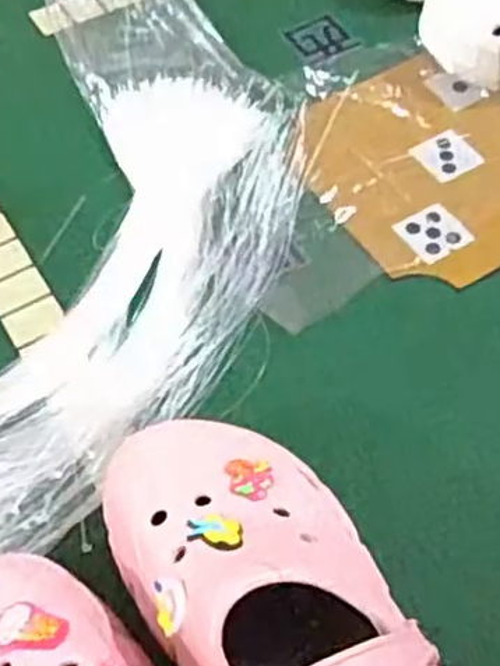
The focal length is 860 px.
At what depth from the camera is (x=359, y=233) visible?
62.5 centimetres

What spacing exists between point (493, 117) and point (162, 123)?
0.255 metres

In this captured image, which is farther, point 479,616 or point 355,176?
point 355,176

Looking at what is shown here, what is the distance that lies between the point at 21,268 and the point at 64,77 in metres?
0.192

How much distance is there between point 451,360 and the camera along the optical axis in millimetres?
562

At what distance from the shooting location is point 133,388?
54.4 cm

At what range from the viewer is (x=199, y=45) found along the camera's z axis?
73.3cm

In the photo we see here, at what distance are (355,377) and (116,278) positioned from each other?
0.601ft

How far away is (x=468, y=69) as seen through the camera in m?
0.671

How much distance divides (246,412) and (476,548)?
0.514 ft

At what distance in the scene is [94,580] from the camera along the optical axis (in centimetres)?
46.5

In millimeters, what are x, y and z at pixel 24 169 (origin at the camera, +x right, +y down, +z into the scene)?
(-172, -125, 679)

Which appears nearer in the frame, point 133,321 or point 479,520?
point 479,520

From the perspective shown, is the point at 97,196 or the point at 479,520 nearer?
the point at 479,520

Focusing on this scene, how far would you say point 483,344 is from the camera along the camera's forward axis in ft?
1.863

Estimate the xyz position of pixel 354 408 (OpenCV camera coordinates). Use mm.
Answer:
(66, 48, 543)

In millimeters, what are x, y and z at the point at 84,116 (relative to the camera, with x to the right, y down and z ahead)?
(-130, -171, 697)

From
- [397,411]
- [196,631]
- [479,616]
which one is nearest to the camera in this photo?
[196,631]

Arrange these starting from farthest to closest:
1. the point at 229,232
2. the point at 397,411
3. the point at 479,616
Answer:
the point at 229,232
the point at 397,411
the point at 479,616

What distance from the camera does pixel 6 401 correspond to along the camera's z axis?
0.551 m

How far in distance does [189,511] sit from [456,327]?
0.247 metres

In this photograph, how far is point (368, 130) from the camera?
26.20 inches

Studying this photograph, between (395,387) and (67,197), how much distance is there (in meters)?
0.287
